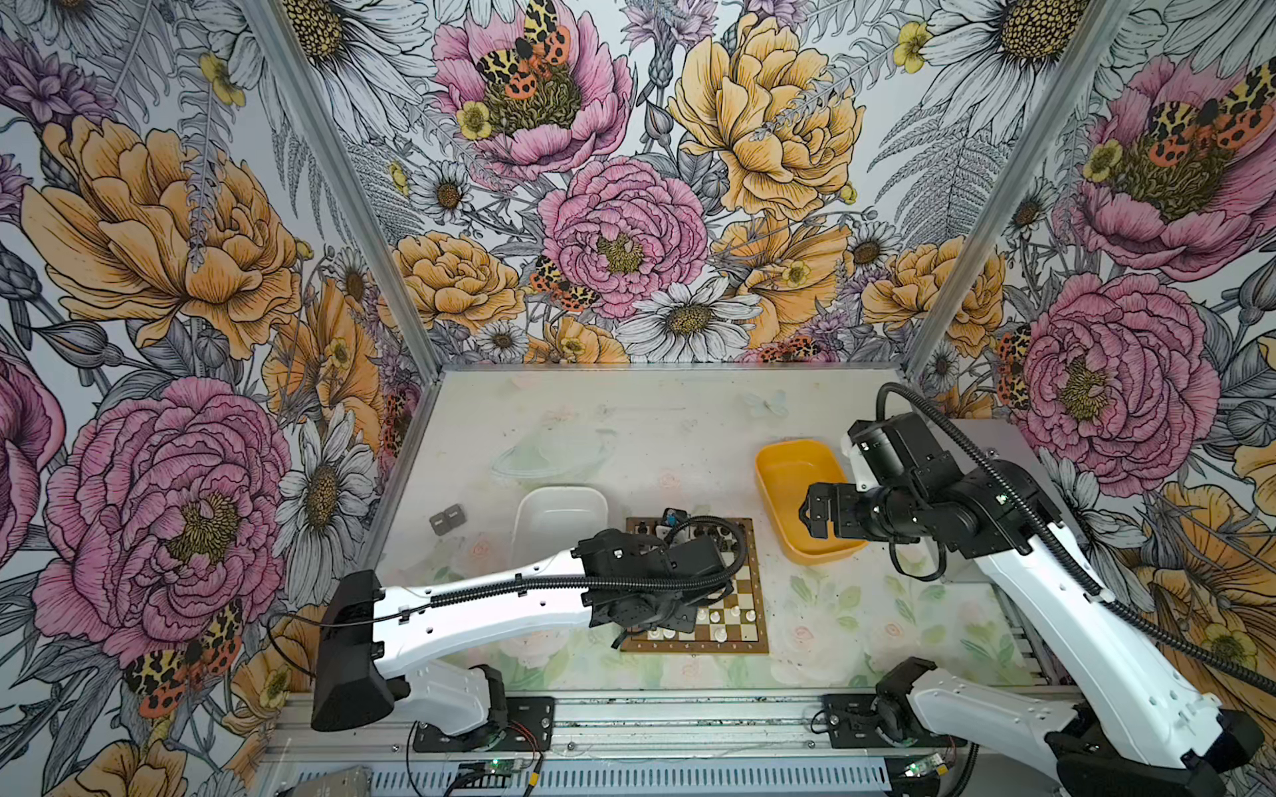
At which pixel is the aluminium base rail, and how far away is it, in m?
(590, 725), 0.766 m
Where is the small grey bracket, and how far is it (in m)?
(454, 516), 0.960 m
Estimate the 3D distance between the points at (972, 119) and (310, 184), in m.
1.129
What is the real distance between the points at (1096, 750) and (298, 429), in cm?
105.5
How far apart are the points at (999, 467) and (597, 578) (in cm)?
37.9
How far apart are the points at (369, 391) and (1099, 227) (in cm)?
130.4
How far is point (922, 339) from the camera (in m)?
1.211
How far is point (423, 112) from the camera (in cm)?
85.2
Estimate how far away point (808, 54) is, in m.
0.797
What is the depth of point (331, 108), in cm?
84.1
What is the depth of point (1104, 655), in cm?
39.3
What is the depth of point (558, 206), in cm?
98.0
